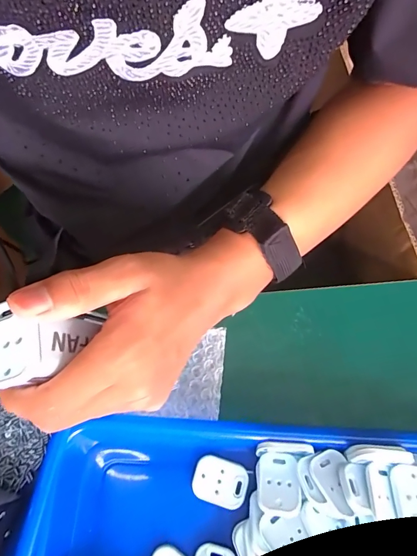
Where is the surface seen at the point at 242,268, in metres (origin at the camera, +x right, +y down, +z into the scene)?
(0.022, -0.007, 0.240)

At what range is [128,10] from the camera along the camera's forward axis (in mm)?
148

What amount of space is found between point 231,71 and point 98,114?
0.268 feet

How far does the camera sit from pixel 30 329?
0.562ft

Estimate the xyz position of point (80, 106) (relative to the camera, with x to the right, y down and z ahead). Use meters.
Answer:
(-0.073, -0.098, 0.212)

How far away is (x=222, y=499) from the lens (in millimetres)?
268

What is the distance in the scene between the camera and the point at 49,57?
0.175m

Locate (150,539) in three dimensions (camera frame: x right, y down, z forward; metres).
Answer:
(-0.041, 0.184, 0.261)

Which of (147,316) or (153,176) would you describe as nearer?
(147,316)

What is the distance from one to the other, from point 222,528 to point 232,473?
36mm

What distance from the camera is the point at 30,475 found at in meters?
0.273

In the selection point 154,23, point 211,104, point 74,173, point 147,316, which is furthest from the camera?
point 74,173

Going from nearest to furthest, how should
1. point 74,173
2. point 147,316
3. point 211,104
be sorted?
point 147,316
point 211,104
point 74,173

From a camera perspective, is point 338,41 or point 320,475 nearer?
point 338,41

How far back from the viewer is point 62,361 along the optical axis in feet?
0.603

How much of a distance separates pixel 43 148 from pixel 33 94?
6.5cm

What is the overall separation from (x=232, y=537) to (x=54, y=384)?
18.1 cm

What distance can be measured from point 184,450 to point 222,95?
0.245 m

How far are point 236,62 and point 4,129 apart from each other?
162 mm

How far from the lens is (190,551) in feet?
0.843

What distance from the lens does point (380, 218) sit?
15.39 inches

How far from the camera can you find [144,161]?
0.901ft

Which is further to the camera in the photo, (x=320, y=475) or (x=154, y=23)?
(x=320, y=475)
